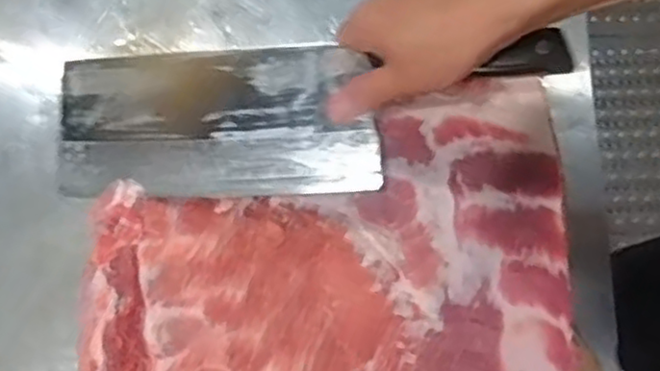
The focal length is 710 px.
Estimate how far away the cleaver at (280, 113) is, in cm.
46.0
